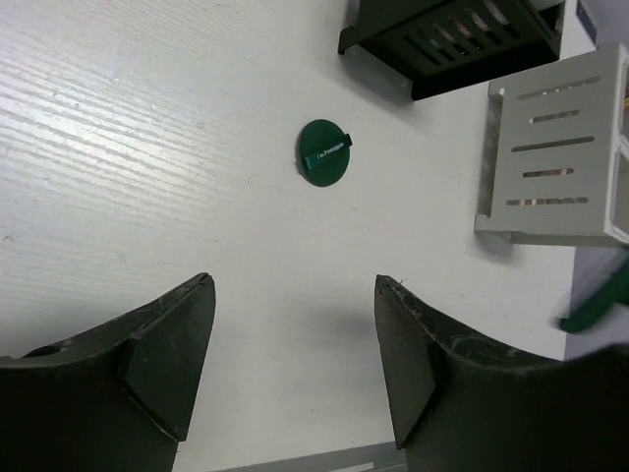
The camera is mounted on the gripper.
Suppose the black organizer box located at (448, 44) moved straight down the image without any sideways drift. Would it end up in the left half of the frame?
no
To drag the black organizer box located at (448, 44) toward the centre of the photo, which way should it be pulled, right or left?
left
